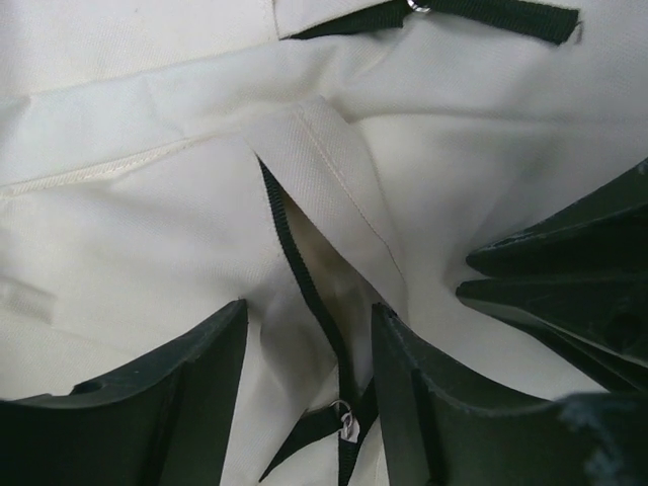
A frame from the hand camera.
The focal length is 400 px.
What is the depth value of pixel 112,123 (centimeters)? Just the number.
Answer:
16.1
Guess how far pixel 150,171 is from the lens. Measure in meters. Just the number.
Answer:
0.157
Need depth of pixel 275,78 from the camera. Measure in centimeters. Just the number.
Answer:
15.0
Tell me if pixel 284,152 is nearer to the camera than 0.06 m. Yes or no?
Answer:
No
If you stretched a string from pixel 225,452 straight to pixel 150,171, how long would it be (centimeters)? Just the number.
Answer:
10.8
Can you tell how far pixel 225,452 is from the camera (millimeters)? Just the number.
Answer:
115
